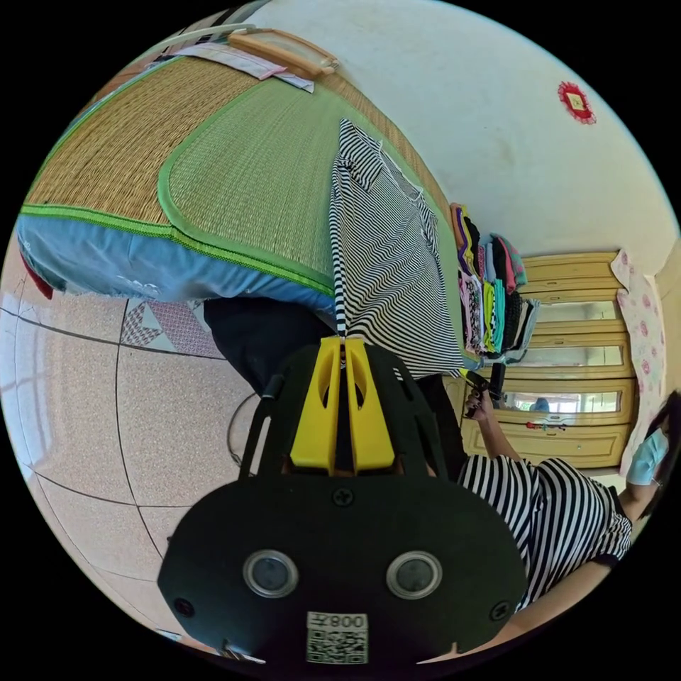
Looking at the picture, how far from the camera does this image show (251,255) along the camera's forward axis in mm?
209

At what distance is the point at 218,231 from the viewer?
18.0cm

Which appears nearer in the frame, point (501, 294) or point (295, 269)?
point (295, 269)

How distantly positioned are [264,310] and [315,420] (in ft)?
0.880

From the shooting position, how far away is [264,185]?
0.216 m

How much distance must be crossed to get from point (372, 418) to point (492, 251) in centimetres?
178.8

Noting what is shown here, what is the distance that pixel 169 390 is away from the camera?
517 millimetres

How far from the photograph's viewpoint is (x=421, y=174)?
0.685 meters

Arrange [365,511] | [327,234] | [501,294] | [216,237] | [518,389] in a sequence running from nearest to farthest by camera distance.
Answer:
1. [365,511]
2. [216,237]
3. [327,234]
4. [501,294]
5. [518,389]

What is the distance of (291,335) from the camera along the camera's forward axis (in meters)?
0.283

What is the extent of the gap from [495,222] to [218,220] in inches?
69.11

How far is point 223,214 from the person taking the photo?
0.181m

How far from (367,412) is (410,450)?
0.075ft

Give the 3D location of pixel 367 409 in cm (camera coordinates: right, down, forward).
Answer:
(1.0, 2.6, 7.9)

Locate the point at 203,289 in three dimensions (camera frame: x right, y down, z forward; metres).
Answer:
(-0.214, -0.087, 0.254)

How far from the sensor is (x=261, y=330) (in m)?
0.289

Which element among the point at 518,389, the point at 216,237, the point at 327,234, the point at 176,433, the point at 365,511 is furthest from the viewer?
the point at 518,389

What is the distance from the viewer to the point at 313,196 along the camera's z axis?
280 mm

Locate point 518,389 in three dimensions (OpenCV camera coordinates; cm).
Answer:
(148.4, 36.7, 125.4)

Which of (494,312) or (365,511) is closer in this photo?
(365,511)

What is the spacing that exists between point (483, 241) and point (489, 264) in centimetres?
23.8

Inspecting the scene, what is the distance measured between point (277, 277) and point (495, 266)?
165.5 cm

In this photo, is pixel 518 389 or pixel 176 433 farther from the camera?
pixel 518 389
